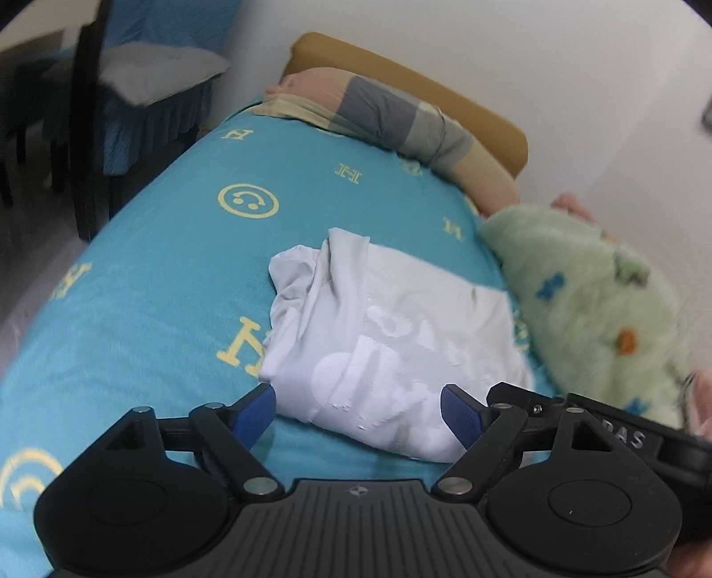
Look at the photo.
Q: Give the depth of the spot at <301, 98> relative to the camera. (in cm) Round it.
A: 56 centimetres
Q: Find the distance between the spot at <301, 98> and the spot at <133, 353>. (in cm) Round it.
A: 59 centimetres
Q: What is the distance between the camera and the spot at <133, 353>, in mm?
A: 196 millimetres
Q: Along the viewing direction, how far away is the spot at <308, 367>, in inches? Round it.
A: 8 inches
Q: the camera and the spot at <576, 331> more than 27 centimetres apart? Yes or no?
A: Yes
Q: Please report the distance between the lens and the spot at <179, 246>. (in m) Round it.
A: 0.28 metres
